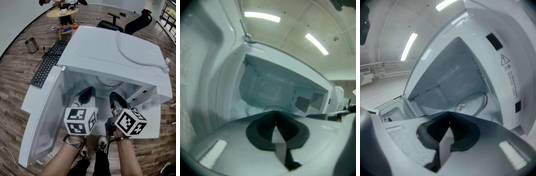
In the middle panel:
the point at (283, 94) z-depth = 0.374 m
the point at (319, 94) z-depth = 0.153 m
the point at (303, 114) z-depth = 0.207 m
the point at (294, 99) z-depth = 0.326 m
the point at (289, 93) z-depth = 0.372 m
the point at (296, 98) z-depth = 0.301 m
